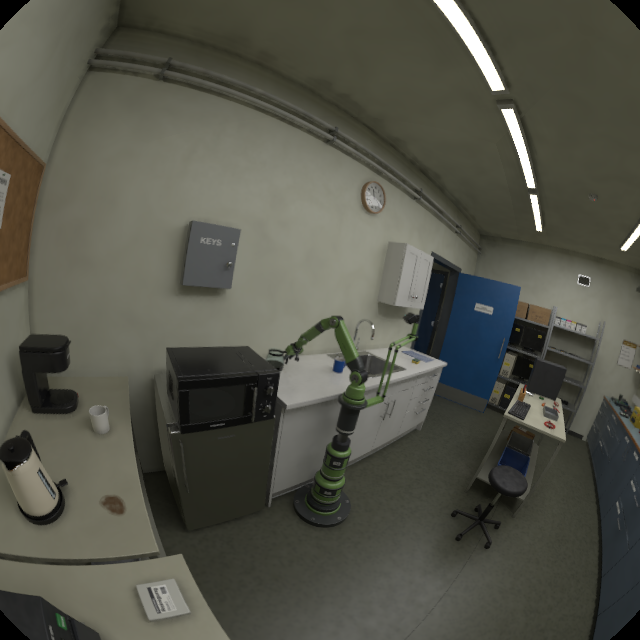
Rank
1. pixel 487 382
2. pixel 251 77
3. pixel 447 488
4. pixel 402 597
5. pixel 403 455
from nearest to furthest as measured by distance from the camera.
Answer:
pixel 402 597 < pixel 251 77 < pixel 447 488 < pixel 403 455 < pixel 487 382

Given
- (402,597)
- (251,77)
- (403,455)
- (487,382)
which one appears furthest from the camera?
(487,382)

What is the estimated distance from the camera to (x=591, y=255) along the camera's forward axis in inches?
98.93

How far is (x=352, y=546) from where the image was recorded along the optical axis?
1.22 meters

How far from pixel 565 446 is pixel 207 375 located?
4.70 m

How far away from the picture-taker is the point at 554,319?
2864mm

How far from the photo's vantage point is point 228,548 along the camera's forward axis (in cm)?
104.4

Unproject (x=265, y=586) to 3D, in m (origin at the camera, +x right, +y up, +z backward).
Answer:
(-0.292, -1.427, -0.845)

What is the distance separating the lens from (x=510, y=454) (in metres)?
1.80

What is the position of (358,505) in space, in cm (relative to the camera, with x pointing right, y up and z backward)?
(29.0, -139.8, -160.3)

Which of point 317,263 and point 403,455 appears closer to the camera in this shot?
point 317,263

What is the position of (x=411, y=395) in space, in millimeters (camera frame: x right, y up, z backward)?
(872, -719, -2307)

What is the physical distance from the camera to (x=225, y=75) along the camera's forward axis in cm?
100.6

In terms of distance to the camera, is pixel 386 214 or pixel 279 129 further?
pixel 386 214

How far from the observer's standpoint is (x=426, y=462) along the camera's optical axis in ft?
7.23

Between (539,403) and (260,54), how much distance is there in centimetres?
373.1

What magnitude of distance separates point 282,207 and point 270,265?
1.330ft

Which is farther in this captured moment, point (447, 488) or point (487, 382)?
point (487, 382)

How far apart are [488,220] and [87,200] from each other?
465.8 cm

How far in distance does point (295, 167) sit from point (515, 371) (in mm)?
4344

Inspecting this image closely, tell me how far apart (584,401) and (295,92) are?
5.58 m

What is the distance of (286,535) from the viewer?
1246 millimetres

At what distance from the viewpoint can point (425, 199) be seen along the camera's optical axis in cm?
267.5
